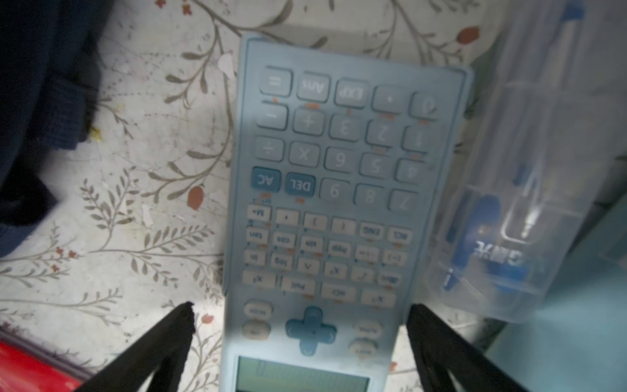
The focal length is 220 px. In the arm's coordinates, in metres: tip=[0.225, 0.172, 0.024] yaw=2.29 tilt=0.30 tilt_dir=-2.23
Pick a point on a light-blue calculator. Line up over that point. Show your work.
Light-blue calculator: pixel (343, 169)
Spot straight below the gripper: (301, 316)
Gap right in the picture ≈ 0.016 m
Gap up in the picture ≈ 0.059 m
Picture right, in the arm's axes = (cos(yaw), sin(yaw)) = (cos(2.29), sin(2.29)) = (-0.659, 0.752)
Picture up, in the arm's axes = (-sin(yaw), cos(yaw)) = (-0.752, -0.659)
Move = gap right * picture right + gap up * picture up = 0.016 * (-0.659, 0.752) + 0.059 * (-0.752, -0.659) = (-0.055, -0.027) m
Target = tip + move = (0.225, 0.172) + (-0.055, -0.027) = (0.170, 0.145) m
Length of the move = sqrt((-0.055)^2 + (-0.027)^2) = 0.061 m
Lined up before moving (within 0.02 m)? 0.061 >= 0.02, so no
